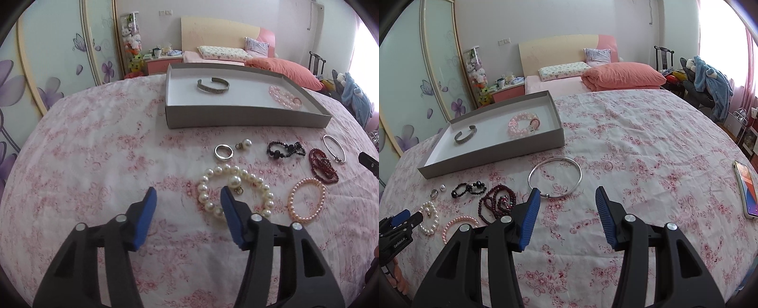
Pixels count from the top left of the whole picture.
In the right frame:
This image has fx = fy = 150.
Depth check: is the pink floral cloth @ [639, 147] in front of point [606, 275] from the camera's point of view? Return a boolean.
false
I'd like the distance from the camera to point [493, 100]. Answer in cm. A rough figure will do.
178
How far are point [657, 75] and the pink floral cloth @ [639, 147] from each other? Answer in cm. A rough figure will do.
124
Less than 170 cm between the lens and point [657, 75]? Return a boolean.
true
